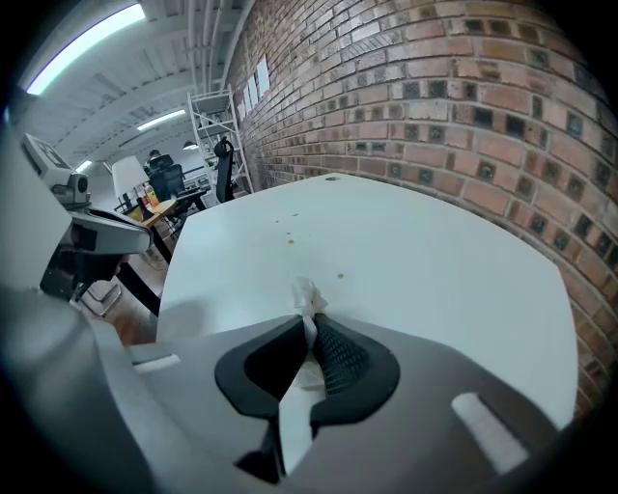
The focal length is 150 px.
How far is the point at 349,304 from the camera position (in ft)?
0.416

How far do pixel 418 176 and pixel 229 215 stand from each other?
0.527 meters

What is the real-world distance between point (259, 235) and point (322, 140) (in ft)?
1.989

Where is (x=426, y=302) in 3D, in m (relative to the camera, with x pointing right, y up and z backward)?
(0.113, -0.057, -0.114)

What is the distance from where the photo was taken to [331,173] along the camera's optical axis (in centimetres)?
64.4

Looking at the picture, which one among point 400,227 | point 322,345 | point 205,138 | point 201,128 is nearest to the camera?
point 322,345

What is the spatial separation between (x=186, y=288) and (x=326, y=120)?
0.729 m

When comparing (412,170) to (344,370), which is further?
(412,170)

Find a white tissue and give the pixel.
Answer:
(307, 296)

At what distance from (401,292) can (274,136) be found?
1.239m

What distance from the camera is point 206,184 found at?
8.979 ft

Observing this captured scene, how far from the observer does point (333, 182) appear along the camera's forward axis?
465mm

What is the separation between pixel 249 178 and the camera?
2122mm

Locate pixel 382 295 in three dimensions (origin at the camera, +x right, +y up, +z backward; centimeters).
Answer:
(7.1, -5.0, -12.9)

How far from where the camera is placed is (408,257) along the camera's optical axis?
0.164m

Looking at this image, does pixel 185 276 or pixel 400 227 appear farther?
pixel 400 227

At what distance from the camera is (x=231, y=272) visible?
173 mm

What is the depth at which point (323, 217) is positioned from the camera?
26.7 centimetres
